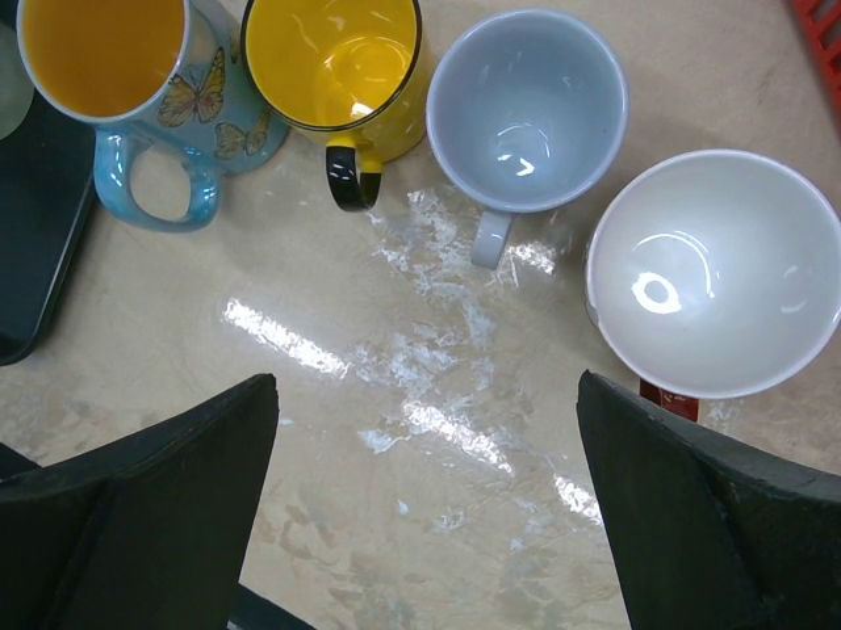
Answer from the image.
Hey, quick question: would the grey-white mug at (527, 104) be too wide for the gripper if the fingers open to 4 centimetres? yep
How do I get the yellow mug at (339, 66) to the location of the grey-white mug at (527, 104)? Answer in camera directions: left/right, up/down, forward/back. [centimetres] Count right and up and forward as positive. (+10.7, -4.3, -4.5)
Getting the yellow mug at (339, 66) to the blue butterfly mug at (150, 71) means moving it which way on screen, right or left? left
